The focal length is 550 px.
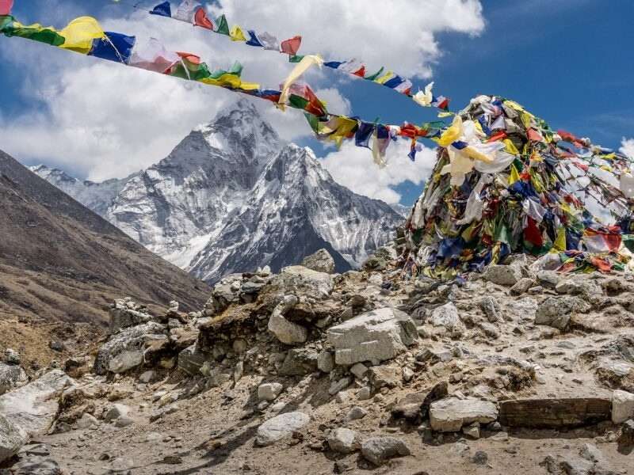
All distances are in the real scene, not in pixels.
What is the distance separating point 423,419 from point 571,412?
164 cm

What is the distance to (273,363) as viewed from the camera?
930 centimetres

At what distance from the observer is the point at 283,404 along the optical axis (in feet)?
26.4

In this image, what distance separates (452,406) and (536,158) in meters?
10.3

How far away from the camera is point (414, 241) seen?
50.5ft

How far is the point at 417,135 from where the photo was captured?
10016 mm

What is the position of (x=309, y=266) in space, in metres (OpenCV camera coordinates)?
(-0.24, 0.91, 17.14)

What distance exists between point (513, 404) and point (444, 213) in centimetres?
887

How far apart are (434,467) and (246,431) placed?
9.61ft

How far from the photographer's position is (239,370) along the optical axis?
9500mm

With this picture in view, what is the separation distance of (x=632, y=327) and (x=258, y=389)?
577 centimetres

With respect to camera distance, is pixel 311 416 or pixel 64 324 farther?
pixel 64 324

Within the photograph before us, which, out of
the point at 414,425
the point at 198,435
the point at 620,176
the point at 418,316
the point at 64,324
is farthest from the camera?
the point at 64,324

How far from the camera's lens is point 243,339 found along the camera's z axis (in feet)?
33.6

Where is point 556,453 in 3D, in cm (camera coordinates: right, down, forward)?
(245, 221, 559)

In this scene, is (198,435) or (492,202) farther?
(492,202)

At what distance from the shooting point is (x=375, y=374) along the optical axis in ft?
25.1

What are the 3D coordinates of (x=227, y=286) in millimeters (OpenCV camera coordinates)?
(-2080, 1156, 12773)

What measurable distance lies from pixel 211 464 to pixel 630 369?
5.30 meters

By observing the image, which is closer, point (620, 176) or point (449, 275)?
point (449, 275)

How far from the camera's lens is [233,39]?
30.5ft

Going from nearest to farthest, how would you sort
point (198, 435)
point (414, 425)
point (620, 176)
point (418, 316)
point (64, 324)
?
point (414, 425) < point (198, 435) < point (418, 316) < point (620, 176) < point (64, 324)

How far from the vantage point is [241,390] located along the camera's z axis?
29.6 feet
